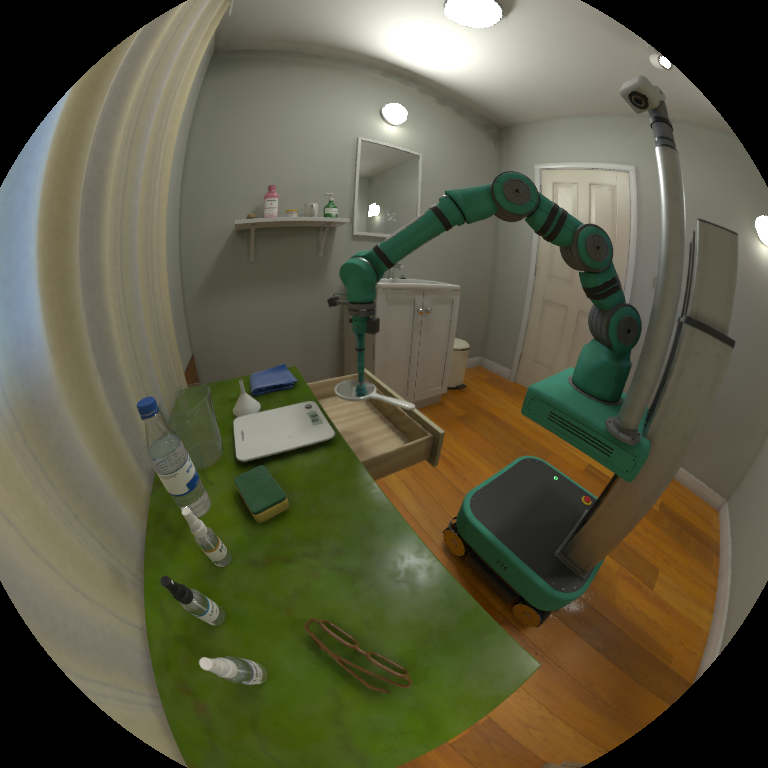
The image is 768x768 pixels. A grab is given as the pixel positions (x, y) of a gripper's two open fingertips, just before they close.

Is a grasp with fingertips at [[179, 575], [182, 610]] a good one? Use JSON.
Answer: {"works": true}

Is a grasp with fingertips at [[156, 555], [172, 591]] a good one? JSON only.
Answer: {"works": false, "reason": "finger_hits_object"}

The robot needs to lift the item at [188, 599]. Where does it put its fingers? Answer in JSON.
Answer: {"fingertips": [[173, 607], [189, 579]]}

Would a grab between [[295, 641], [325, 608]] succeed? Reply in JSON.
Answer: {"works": false, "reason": "off_balance"}

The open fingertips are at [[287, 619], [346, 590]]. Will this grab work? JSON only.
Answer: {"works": false, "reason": "misses"}

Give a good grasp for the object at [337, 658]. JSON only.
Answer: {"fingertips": [[339, 675], [371, 640]]}

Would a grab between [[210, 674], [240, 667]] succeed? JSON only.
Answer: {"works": true}

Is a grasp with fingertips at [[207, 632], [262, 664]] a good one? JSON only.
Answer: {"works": false, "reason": "misses"}

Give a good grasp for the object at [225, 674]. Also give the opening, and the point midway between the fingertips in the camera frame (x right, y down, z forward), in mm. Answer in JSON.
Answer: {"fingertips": [[198, 654], [253, 679]], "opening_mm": 59, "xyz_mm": [-140, 248, 94]}

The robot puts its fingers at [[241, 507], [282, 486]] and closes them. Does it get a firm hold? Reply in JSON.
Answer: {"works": true}

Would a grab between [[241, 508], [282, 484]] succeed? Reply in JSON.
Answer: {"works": true}

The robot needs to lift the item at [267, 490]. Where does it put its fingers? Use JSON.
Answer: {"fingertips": [[240, 506], [282, 485]]}

